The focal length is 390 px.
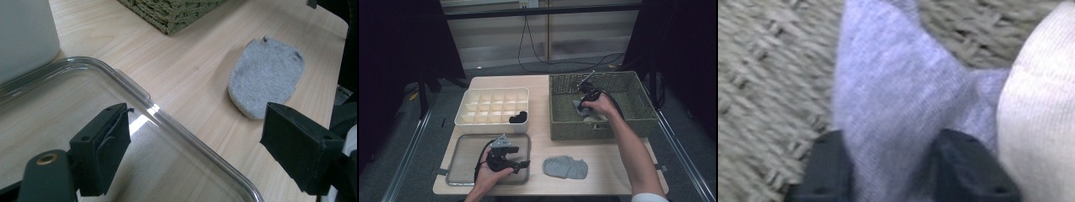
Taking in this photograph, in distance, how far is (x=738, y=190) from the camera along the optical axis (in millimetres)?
114

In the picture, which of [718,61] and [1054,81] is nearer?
[1054,81]

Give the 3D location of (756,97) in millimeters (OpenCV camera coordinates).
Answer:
(-44, -1, 117)

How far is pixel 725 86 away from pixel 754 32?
0.02 meters

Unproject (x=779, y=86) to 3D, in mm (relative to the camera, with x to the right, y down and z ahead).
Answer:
(-36, -4, 117)

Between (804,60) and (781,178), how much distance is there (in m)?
0.04

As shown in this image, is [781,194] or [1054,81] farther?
[781,194]

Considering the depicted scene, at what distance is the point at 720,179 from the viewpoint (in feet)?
0.37

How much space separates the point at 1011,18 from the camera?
11.9cm

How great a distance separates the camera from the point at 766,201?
0.370 feet

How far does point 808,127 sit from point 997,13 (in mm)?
65

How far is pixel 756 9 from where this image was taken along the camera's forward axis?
0.12 metres

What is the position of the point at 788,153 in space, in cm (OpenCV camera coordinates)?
(-3.3, 1.6, 11.5)

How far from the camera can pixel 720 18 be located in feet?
0.39

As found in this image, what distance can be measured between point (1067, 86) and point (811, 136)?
2.73 inches

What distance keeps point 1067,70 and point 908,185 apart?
0.147 ft

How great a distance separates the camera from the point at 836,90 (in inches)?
3.82

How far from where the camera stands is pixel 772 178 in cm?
11.4

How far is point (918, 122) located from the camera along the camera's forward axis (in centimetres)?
9.6

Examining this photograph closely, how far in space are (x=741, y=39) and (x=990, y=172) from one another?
0.09 meters
